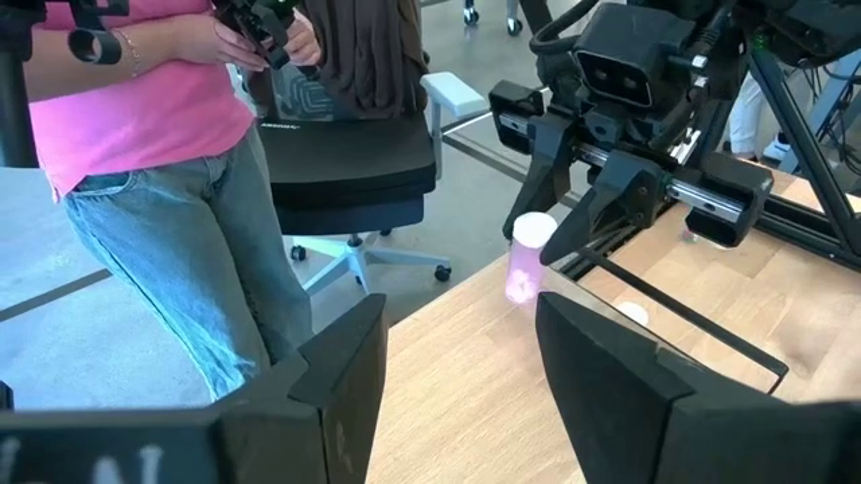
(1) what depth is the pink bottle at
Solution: Roughly 0.265 metres
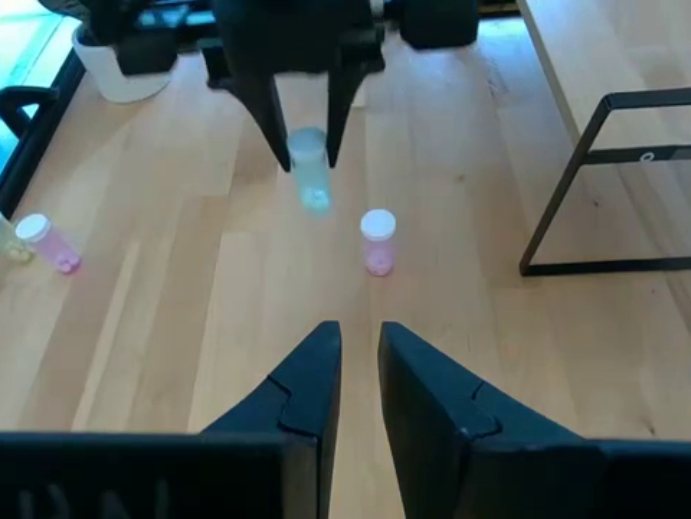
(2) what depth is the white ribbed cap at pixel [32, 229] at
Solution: Roughly 0.401 metres
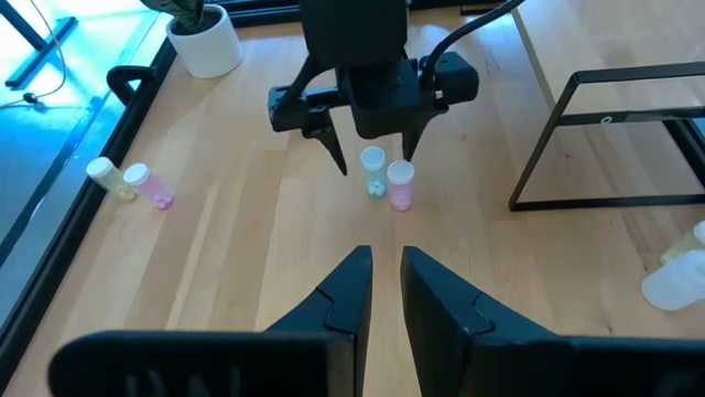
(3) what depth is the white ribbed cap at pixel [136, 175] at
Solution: Roughly 0.400 metres
